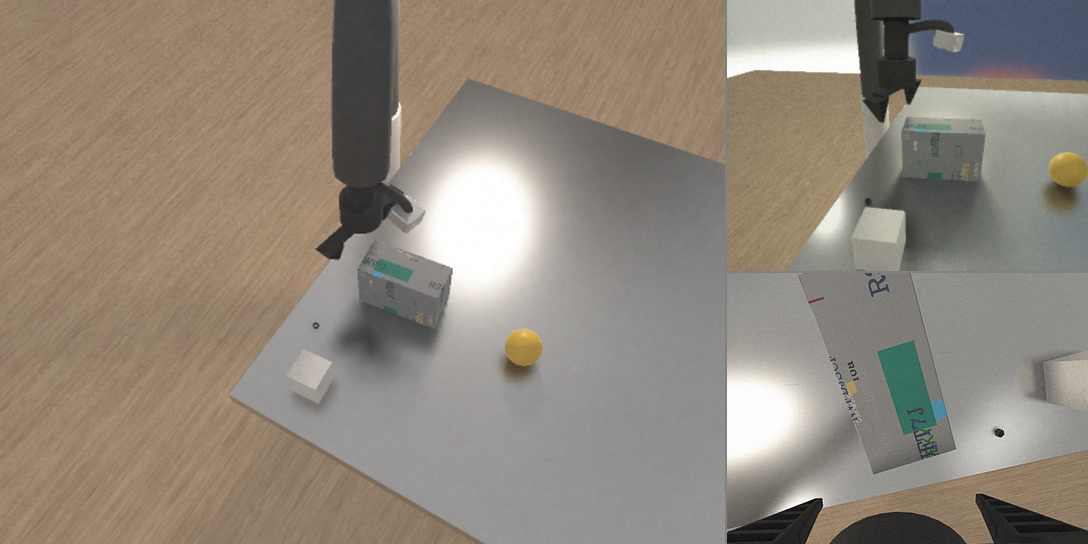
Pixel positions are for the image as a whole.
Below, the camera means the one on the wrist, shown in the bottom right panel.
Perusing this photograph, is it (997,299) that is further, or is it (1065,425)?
(1065,425)

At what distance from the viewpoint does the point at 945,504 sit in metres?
1.25

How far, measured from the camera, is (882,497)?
120.7cm

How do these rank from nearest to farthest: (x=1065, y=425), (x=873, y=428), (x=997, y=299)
(x=873, y=428) → (x=997, y=299) → (x=1065, y=425)

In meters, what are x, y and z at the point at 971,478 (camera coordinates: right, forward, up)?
(0.419, 1.217, -0.456)

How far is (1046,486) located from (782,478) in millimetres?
1571

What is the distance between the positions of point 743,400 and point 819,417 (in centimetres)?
8.5

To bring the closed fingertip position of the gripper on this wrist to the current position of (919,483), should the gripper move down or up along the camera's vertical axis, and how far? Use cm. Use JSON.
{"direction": "down", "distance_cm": 3.6}

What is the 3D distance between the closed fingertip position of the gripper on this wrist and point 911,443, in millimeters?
38

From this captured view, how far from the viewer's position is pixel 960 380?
0.719ft

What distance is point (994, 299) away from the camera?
20.4cm

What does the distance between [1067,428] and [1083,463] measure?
143.8cm

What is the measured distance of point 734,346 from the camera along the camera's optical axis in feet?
0.65

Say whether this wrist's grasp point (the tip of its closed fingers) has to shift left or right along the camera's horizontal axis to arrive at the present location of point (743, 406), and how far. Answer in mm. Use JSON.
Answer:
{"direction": "left", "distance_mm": 181}

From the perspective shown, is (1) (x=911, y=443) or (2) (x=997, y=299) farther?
(2) (x=997, y=299)

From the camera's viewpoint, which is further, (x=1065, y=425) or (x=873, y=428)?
(x=1065, y=425)

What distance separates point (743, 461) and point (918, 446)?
0.23 meters

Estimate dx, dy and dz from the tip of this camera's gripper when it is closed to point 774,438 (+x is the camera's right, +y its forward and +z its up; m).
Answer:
(-0.152, 0.094, 0.027)

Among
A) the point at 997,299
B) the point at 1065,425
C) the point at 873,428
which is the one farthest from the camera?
the point at 1065,425

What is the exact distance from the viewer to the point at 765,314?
19.3cm

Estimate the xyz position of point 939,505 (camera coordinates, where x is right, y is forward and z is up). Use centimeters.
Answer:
(21.0, 124.4, -65.2)

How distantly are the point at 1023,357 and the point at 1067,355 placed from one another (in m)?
0.06

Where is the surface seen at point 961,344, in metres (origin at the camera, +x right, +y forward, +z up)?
(0.061, 0.211, 0.072)

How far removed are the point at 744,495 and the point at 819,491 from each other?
0.09 meters

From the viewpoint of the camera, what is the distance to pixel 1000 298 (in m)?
0.20

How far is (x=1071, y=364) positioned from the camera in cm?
18.5

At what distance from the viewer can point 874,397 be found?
0.12m
